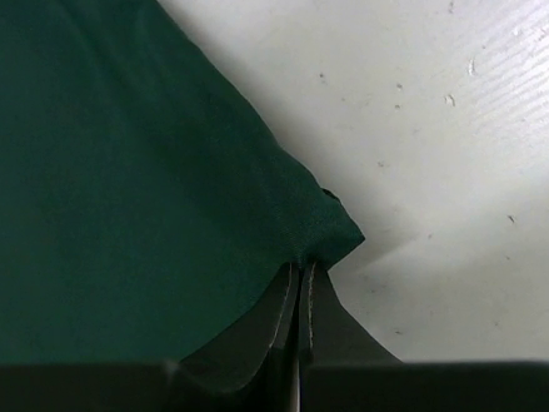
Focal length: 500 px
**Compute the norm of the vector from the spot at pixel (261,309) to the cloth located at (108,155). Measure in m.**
0.152 meters.

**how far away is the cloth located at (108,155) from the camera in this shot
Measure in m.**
0.230 meters.

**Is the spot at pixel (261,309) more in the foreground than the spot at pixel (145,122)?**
Yes.

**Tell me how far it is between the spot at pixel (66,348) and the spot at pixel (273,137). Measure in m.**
0.167 meters.

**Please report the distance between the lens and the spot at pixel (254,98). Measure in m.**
0.204 meters.

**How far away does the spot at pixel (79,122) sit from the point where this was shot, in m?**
0.236 meters.

